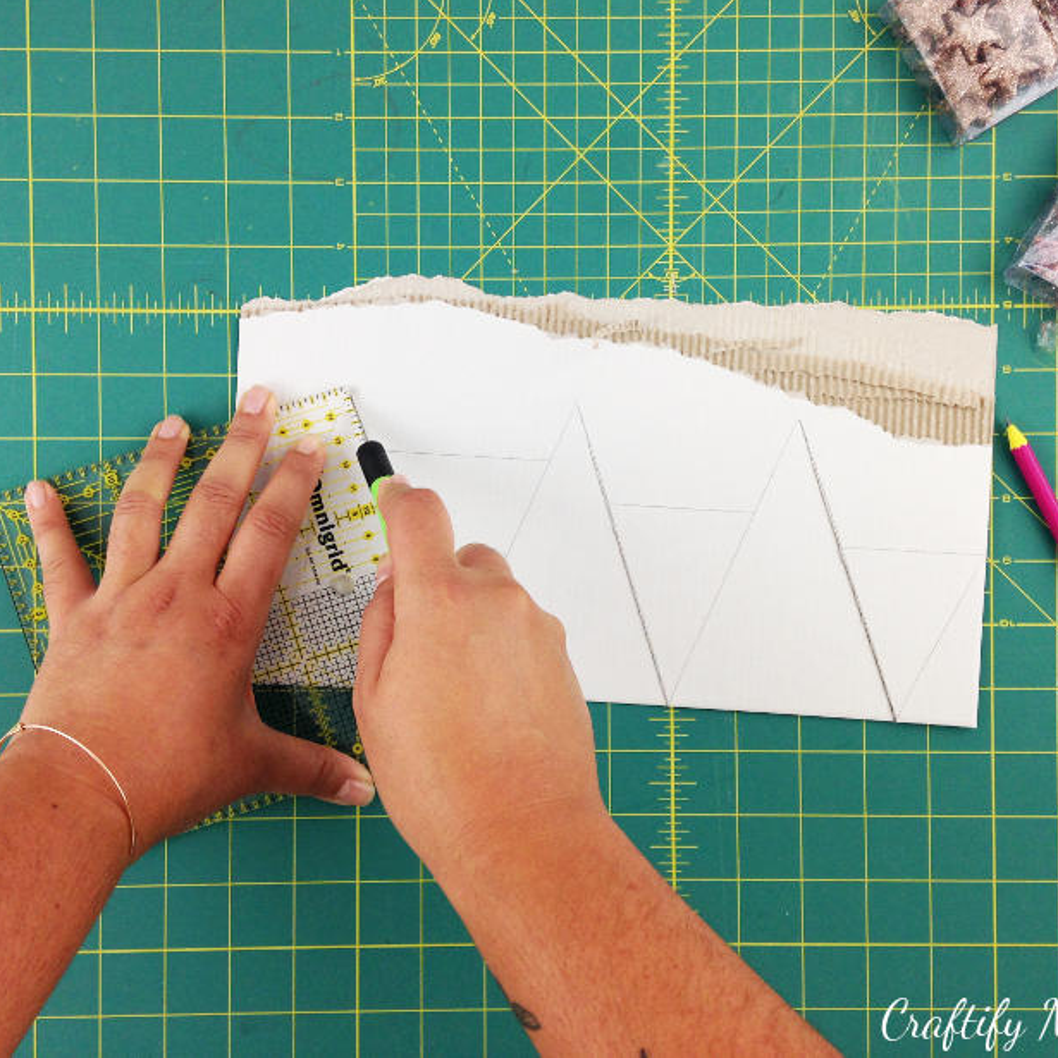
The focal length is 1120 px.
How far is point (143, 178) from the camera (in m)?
0.521
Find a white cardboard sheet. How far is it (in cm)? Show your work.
Pixel: (673, 510)
Edge pixels: (245, 324), (978, 644)
Span in pixels = √((978 − 245)² + (644 − 324)²) = 800 px
Actual span ≈ 36.8 cm
Depth = focal length × actual span ÷ span in pixels = 1120 × 36.8 ÷ 800 = 51.5 cm
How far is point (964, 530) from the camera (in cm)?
51.2
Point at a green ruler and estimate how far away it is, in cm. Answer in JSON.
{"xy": [305, 585], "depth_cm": 51.5}
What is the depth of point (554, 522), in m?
0.513
